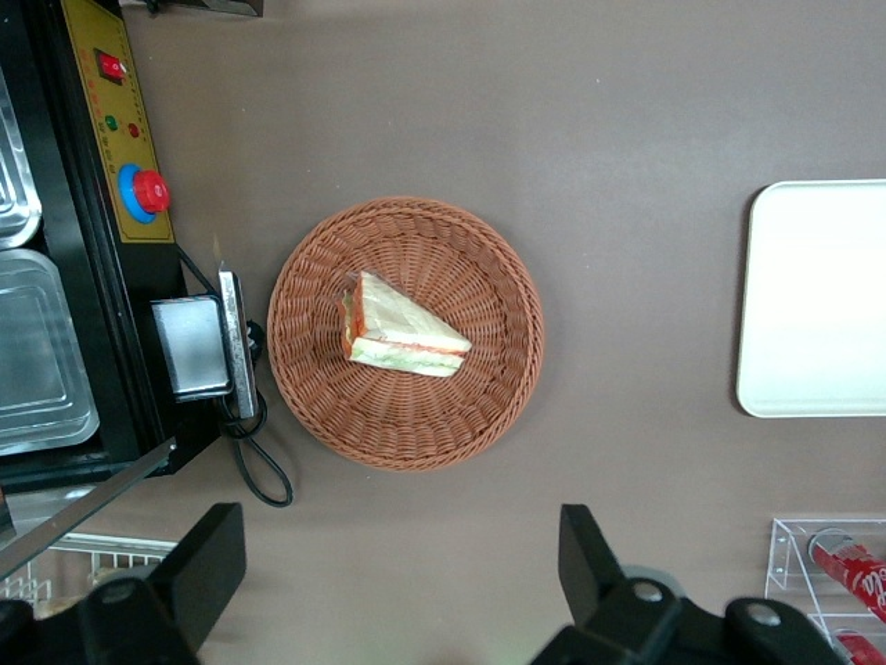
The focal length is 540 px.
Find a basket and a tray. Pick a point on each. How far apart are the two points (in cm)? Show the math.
Basket: at (471, 263), depth ≈ 58.7 cm
Tray: at (817, 298), depth ≈ 59.8 cm
Gap in the image plane ≈ 39.1 cm
Depth gap = 59.8 - 58.7 = 1.1 cm
Straight-line distance = √(gap in the image plane² + depth gap²) = √(39.1² + 1.1²) = 39.1 cm
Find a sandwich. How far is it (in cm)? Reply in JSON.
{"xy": [402, 333], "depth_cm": 51.0}
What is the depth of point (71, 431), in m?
0.529
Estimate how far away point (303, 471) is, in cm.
65.3
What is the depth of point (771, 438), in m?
0.632
